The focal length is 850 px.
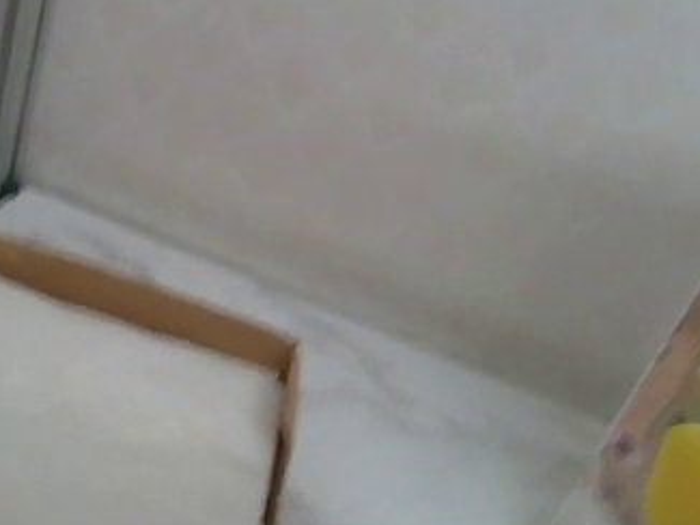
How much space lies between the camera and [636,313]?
55.9 centimetres

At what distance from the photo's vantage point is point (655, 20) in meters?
0.48

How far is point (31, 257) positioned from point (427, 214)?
0.26m

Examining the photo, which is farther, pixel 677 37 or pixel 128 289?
pixel 677 37

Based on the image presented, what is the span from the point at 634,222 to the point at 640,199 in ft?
0.05

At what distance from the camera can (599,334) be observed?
1.871ft

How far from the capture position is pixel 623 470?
1.216ft

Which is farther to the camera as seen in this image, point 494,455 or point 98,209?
point 98,209

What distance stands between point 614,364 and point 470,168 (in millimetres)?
161

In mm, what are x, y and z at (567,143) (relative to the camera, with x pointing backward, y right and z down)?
(-517, 126, -71)

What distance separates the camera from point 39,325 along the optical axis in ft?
1.24

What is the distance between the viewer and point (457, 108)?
520 millimetres

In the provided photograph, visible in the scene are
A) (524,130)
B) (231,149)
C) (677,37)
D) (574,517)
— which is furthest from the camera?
(231,149)

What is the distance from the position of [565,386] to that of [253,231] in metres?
0.23

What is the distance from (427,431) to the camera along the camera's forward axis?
487mm

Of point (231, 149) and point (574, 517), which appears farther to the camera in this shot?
point (231, 149)

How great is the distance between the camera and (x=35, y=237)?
50.9cm

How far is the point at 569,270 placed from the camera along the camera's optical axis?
554mm

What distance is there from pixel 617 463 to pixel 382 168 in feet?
0.79

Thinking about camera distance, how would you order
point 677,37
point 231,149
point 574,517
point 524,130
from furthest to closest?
point 231,149, point 524,130, point 677,37, point 574,517

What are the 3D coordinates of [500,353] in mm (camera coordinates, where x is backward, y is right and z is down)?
(-584, 97, 59)

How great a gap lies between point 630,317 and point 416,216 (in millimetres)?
145

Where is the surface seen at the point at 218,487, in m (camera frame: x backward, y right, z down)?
(-0.346, -0.054, 0.091)
